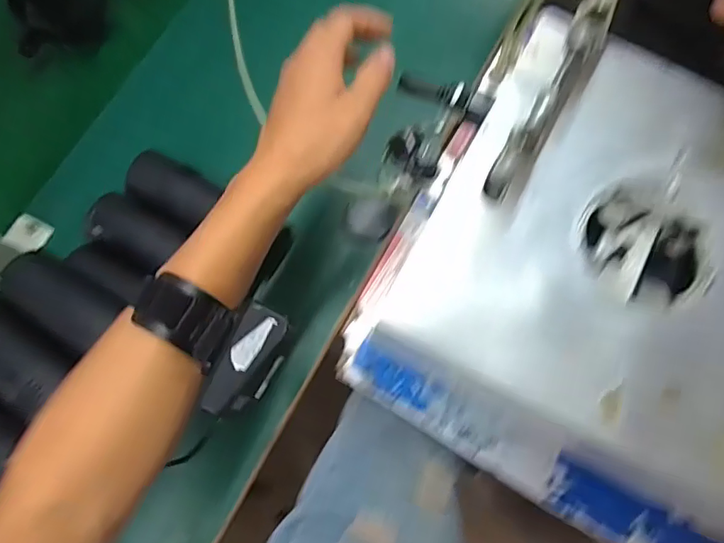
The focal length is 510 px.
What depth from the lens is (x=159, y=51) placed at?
59.5cm

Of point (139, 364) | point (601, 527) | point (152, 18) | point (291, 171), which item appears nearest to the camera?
point (139, 364)

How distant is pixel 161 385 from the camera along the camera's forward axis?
285 mm

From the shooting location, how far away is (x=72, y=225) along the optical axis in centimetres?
54.7

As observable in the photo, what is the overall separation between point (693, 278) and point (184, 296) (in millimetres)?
368

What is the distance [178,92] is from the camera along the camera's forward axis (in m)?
0.605

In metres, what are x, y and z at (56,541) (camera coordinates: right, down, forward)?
(-0.146, 0.129, 0.241)

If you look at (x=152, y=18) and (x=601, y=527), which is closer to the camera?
(x=601, y=527)

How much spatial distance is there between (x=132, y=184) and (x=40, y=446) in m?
0.293

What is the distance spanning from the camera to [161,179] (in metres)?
0.507

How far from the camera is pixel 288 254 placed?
0.527 metres

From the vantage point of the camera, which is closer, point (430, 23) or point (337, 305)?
point (337, 305)

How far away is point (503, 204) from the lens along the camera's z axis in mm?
403

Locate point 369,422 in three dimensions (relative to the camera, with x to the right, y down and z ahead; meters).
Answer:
(0.007, 0.153, 0.517)

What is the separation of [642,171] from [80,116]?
0.626m

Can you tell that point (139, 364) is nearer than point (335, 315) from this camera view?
Yes

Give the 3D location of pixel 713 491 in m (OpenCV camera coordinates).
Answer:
(0.237, 0.148, 0.347)

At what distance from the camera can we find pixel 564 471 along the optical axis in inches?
19.30

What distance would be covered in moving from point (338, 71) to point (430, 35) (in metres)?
0.425

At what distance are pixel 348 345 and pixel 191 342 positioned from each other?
0.809ft

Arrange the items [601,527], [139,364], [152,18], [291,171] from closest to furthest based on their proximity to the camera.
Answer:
[139,364] < [291,171] < [601,527] < [152,18]

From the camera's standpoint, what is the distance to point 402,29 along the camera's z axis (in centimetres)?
67.6

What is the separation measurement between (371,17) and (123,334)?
263 mm
